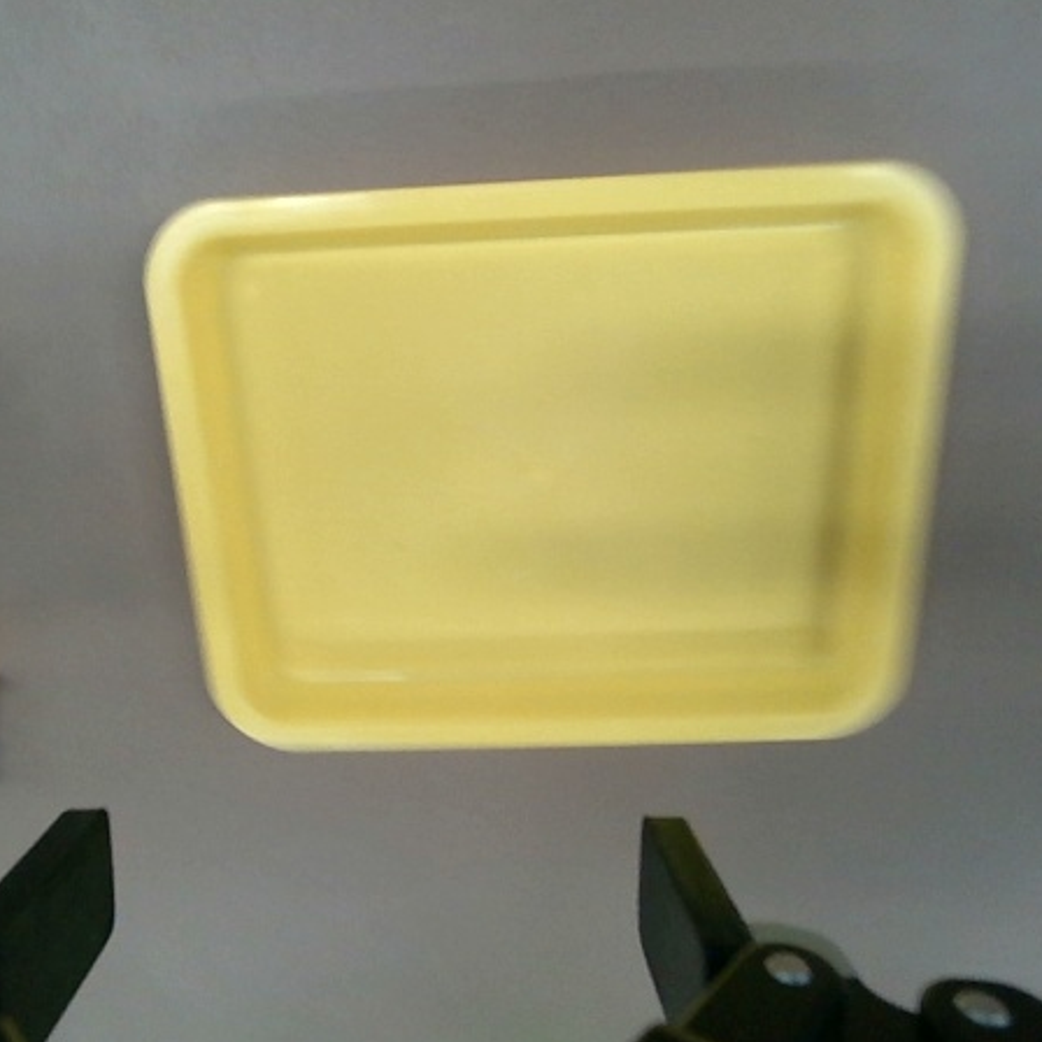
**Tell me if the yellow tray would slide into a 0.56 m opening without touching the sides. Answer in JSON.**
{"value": true}

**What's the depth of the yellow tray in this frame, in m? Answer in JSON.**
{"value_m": 0.428}

